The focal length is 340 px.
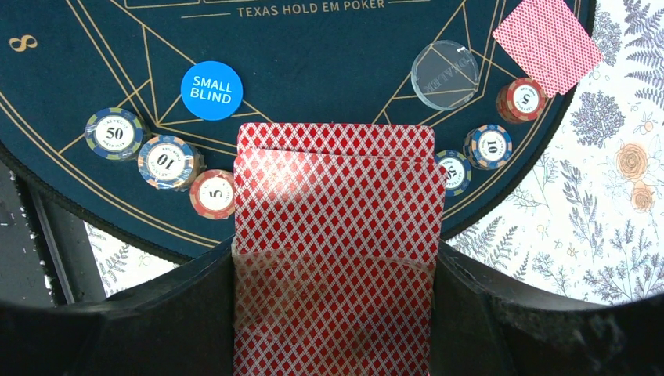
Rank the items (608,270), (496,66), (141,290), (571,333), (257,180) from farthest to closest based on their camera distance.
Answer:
(608,270)
(496,66)
(257,180)
(141,290)
(571,333)

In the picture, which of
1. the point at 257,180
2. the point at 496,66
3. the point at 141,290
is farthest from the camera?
the point at 496,66

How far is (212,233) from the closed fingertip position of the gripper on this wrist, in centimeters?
17.2

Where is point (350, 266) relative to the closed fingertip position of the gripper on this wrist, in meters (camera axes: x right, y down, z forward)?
(0.006, 0.005, -0.043)

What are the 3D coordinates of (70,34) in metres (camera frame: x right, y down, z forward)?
(-0.211, -0.125, 0.267)

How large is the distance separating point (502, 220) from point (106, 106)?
367mm

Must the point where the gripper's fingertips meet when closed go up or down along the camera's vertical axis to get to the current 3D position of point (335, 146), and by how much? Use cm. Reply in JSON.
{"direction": "up", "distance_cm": 3.2}

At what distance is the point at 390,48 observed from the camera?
31.0cm

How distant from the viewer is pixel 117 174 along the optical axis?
0.898 feet

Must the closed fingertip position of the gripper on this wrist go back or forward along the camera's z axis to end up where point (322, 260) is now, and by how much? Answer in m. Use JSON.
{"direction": "back", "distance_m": 0.044}

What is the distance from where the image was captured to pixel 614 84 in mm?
349

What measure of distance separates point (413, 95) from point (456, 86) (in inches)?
1.62

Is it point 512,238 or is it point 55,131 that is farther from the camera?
point 512,238

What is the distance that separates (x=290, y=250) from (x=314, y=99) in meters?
0.219

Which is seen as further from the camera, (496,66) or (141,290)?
(496,66)

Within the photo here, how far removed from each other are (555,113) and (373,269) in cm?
33.5

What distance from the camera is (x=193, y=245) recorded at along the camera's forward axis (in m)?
0.284

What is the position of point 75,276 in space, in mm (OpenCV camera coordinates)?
(-217, 71, 280)

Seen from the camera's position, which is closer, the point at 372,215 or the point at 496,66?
the point at 372,215

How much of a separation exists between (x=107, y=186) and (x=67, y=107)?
0.068 metres

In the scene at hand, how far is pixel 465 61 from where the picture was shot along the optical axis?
316 mm

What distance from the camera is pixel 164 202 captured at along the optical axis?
0.281 meters

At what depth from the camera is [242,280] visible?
105mm

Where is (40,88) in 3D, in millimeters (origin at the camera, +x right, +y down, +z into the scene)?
(-230, -81, 261)

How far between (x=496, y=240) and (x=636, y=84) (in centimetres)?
22.9

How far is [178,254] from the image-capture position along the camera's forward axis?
28.3cm

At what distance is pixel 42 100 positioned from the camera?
0.261 m
